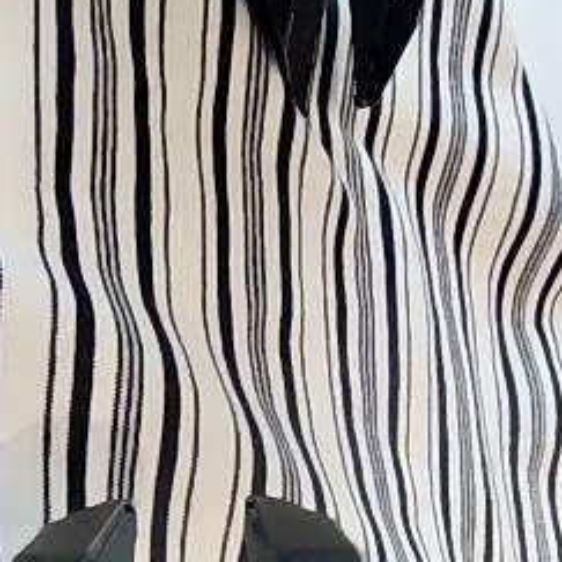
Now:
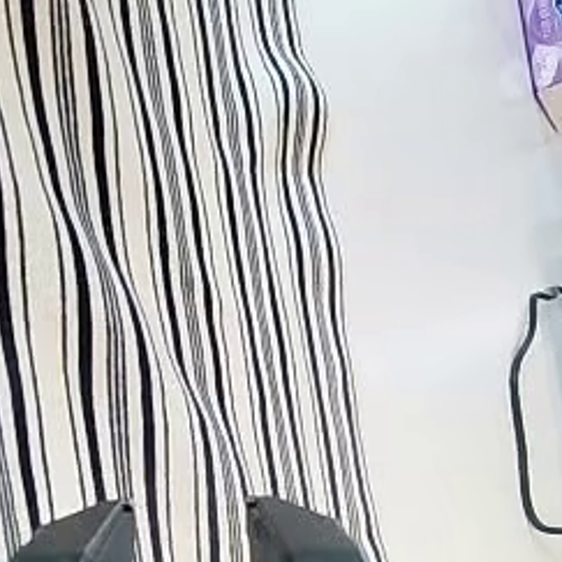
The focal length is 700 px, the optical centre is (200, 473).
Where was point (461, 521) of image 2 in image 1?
out of view
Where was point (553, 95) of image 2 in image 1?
out of view
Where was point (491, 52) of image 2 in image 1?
out of view
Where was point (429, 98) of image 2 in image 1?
out of view
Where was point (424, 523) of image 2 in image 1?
out of view
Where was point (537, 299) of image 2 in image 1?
out of view
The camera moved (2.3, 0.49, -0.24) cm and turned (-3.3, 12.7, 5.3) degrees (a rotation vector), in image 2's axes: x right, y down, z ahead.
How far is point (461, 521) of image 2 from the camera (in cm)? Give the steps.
In image 1: out of view, so can't triangulate
Estimated depth ≈ 34.1 cm
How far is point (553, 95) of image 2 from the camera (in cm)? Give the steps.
In image 1: out of view, so can't triangulate
Estimated depth ≈ 60.2 cm
